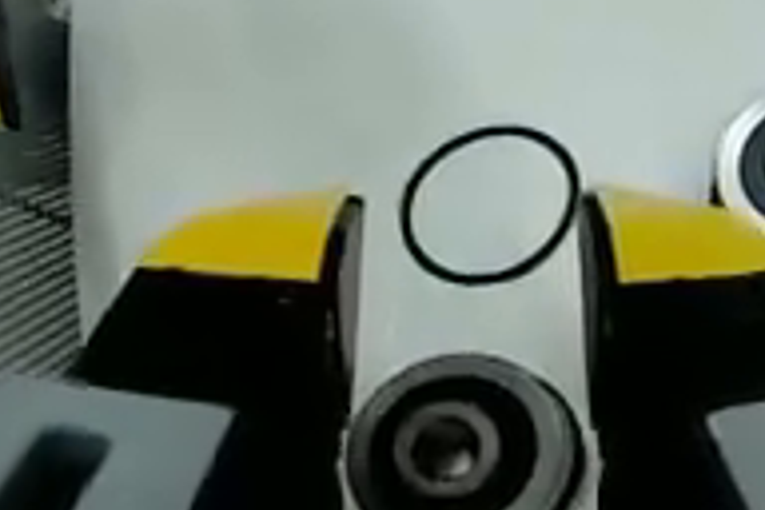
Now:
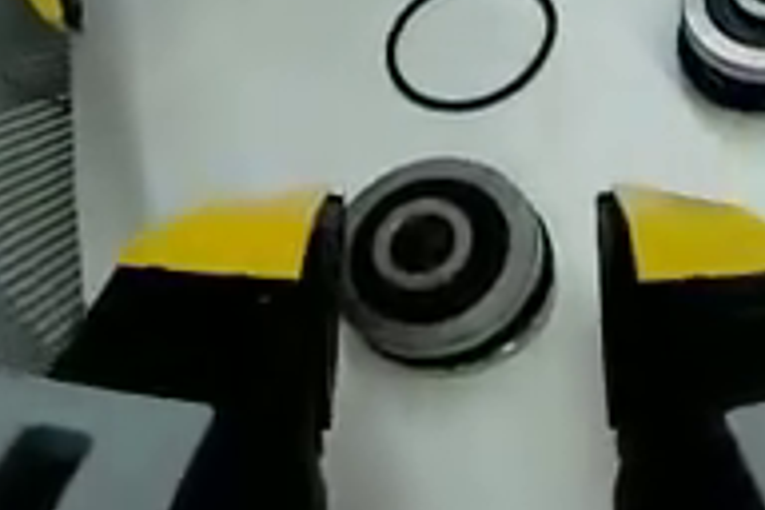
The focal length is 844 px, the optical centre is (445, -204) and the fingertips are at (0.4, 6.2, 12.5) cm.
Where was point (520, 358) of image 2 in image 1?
out of view
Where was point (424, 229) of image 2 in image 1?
[447, 433]
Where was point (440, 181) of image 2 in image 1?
[462, 380]
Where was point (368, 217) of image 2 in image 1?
[388, 413]
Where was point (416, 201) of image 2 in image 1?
[438, 403]
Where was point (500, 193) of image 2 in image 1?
[523, 388]
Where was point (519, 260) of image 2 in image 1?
[550, 462]
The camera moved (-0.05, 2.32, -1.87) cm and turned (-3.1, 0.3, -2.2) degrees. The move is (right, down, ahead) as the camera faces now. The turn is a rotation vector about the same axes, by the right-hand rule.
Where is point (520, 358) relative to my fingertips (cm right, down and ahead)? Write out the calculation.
Same point in image 1: out of view, so can't triangulate
Depth ~ 12.9 cm
Right of the camera ~ 1.4 cm
Down from the camera ~ 10.3 cm
Offset = (right, down, depth) - fingertips = (1.4, 10.3, 12.9) - (0.4, 6.2, 12.5) = (1.0, 4.1, 0.4) cm
Between the fingers? no
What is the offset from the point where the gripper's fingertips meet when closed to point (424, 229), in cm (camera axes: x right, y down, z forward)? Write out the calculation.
Same point in image 1: (447, 433)
Lens distortion: too large to triangulate
Depth ~ 14.0 cm
Right of the camera ~ -0.4 cm
Down from the camera ~ 7.9 cm
Offset = (right, down, depth) - fingertips = (-0.4, 7.9, 14.0) - (0.4, 6.2, 12.5) = (-0.8, 1.7, 1.5) cm
Between the fingers? maybe
